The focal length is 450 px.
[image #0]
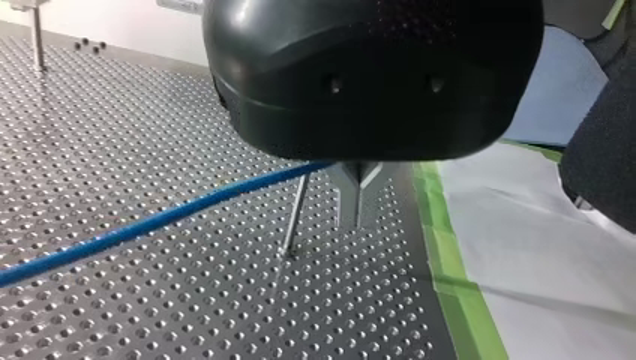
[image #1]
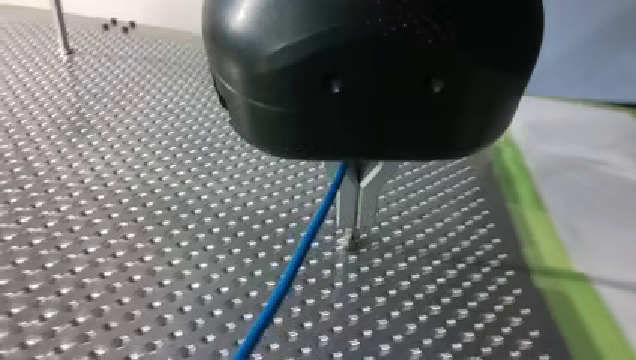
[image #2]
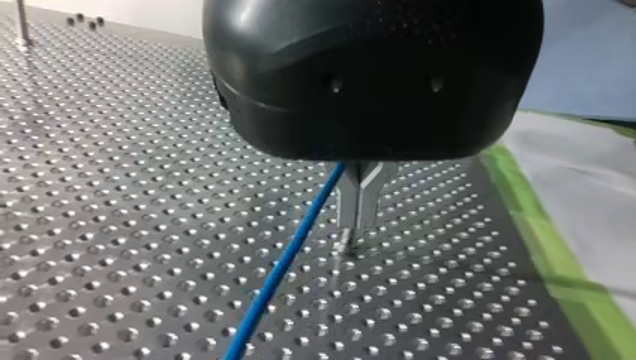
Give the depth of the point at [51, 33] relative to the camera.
Maybe 594 millimeters.
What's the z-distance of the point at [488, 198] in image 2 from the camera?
Around 441 millimeters.
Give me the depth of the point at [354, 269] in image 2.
Its depth is about 313 millimeters.
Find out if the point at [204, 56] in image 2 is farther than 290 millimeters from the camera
Yes
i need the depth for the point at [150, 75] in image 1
I'd estimate 585 millimeters.
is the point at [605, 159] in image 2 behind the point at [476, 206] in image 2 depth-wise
Yes
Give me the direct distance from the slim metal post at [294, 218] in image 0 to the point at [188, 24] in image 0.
My estimate is 914 millimeters.
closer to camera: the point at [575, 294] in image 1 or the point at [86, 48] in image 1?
Pretty sure it's the point at [575, 294] in image 1.
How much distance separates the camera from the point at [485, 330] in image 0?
425 millimeters or so.
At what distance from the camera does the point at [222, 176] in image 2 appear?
Its depth is about 382 millimeters.
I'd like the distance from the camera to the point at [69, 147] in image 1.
Approximately 431 millimeters.
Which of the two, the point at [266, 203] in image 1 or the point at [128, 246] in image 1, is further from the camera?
It's the point at [266, 203] in image 1.
